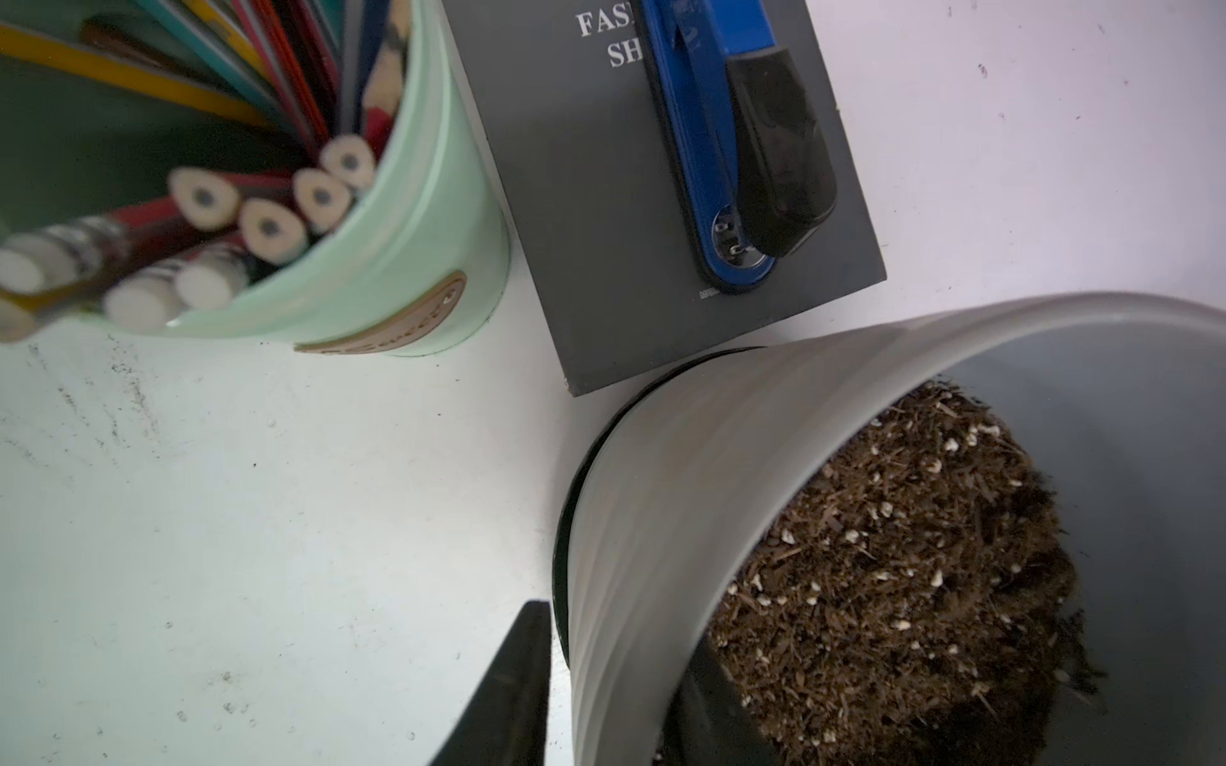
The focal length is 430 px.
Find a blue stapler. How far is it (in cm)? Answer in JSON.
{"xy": [742, 134], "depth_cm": 15.5}
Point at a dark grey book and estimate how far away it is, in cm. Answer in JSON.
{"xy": [551, 57], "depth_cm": 19.4}
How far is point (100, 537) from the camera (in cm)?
21.1
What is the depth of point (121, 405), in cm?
21.2
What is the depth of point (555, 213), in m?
0.195
